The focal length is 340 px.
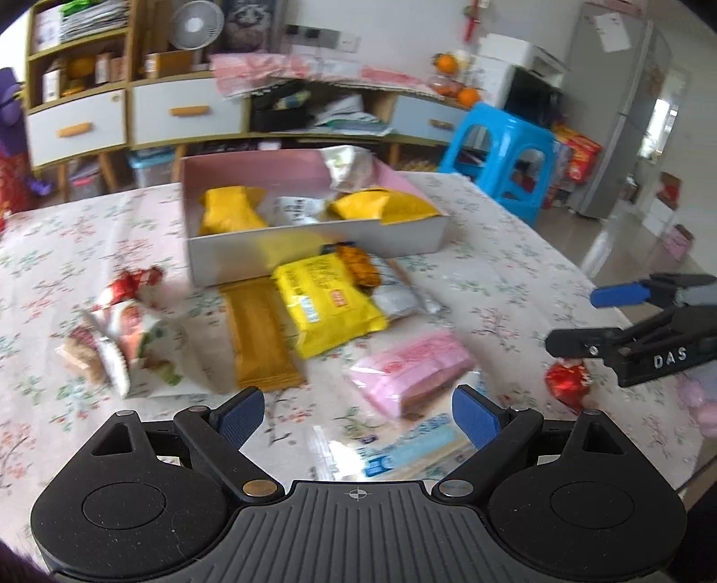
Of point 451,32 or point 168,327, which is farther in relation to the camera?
point 451,32

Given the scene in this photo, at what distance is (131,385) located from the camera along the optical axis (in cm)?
14.7

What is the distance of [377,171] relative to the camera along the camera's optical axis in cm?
41.4

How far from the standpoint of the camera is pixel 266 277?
0.27m

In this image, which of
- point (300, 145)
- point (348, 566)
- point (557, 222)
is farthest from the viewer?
point (557, 222)

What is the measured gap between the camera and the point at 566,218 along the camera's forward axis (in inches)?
65.98

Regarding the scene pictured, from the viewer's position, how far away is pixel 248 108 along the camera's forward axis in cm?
88.2

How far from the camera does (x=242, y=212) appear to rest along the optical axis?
0.26m

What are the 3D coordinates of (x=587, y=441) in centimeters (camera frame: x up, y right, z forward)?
(-3.7, 6.5, 7.4)

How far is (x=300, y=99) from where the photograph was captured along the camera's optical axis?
907mm

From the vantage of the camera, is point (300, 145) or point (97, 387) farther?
point (300, 145)

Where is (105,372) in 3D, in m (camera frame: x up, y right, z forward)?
(-0.040, -0.163, 0.167)

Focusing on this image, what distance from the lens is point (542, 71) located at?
1120 mm

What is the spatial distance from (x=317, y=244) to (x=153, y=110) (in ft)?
3.05

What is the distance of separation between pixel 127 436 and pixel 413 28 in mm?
1633

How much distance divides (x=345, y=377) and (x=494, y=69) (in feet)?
5.14

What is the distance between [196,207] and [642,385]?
0.53 meters
